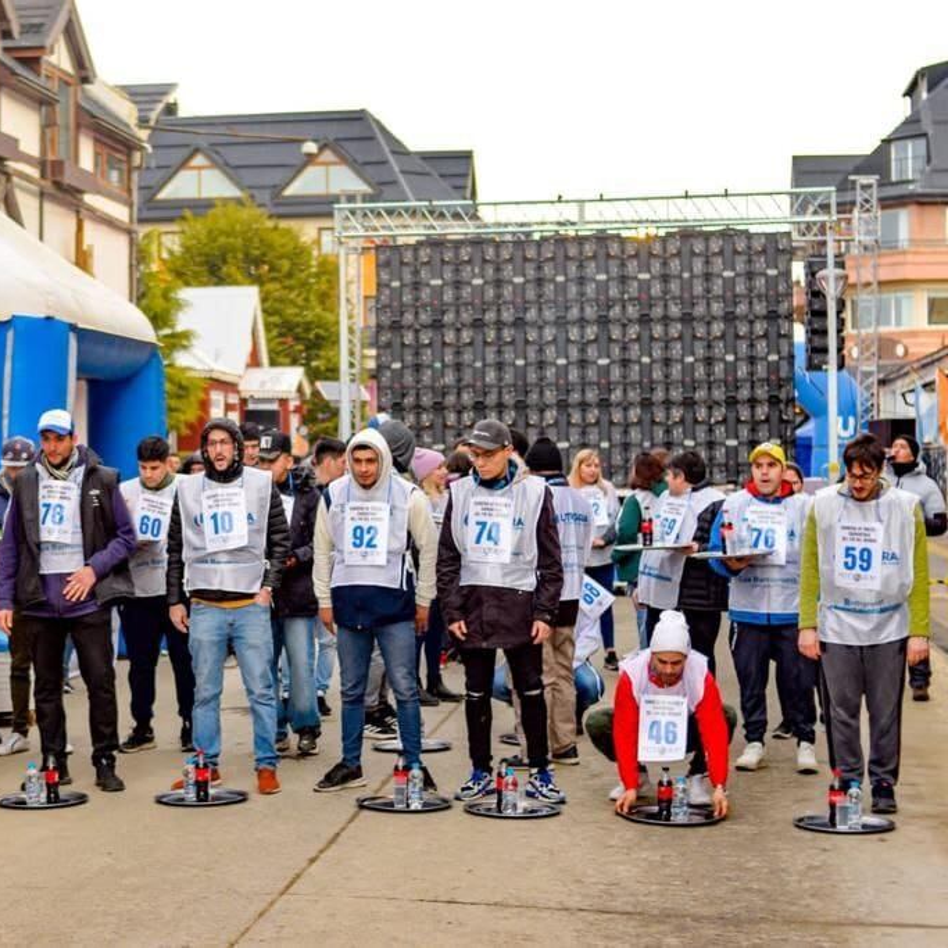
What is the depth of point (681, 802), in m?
9.234
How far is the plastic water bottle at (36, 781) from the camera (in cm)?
985.2
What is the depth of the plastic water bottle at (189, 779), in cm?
987.5
